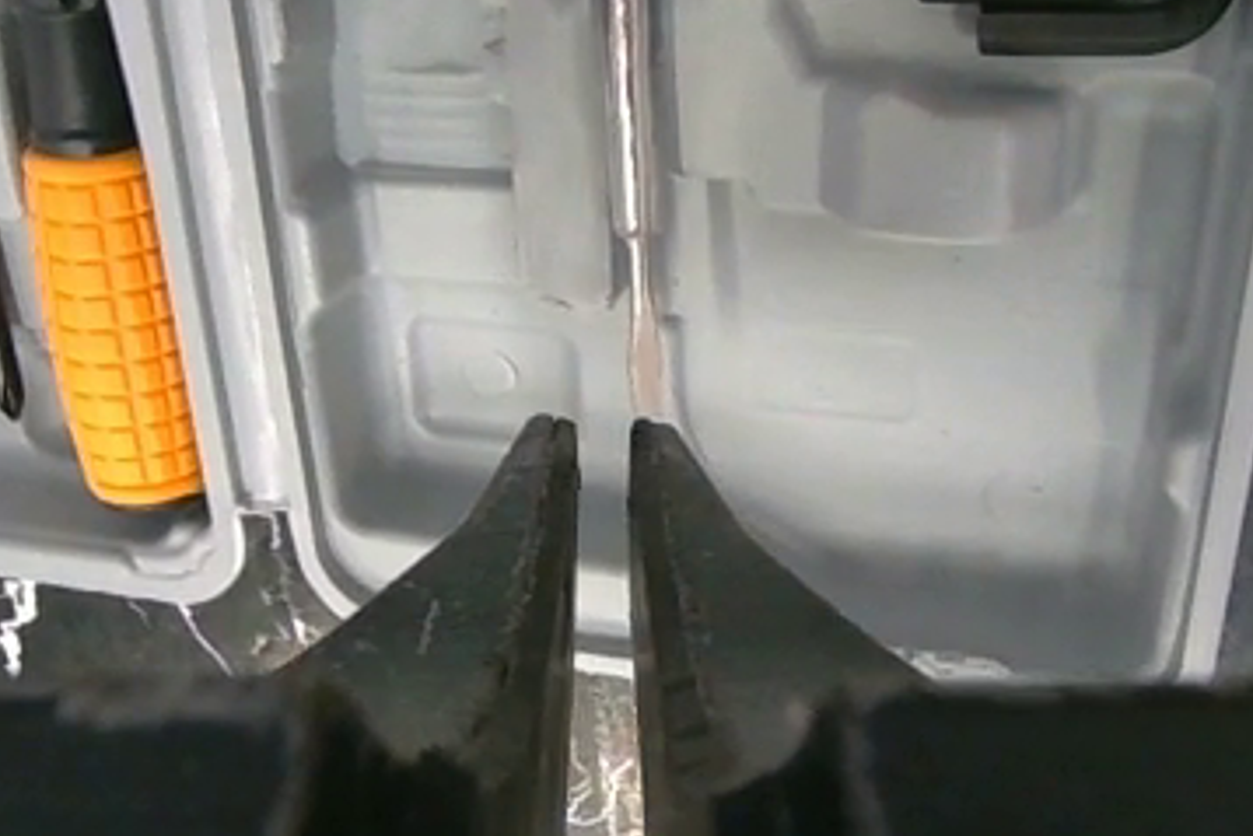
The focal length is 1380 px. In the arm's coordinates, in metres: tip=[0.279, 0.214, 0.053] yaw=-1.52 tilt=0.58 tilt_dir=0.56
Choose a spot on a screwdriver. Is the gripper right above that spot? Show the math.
Screwdriver: at (99, 264)
Going straight down, the gripper lands at: (689, 341)
Error right in the image ≈ -0.077 m
Error up in the image ≈ 0.009 m
Image right, in the arm's axes = (cos(yaw), sin(yaw)) = (cos(-1.52), sin(-1.52)) = (0.051, -0.999)
Image up, in the arm's axes = (-sin(yaw), cos(yaw)) = (0.999, 0.051)
Move = error right * image right + error up * image up = -0.077 * (0.051, -0.999) + 0.009 * (0.999, 0.051) = (0.005, 0.077) m
Target = tip + move = (0.279, 0.214) + (0.005, 0.077) = (0.284, 0.291) m
Length of the move = sqrt(0.005^2 + 0.077^2) = 0.077 m
Lined up (within 0.02 m)? 0.077 >= 0.02, so no
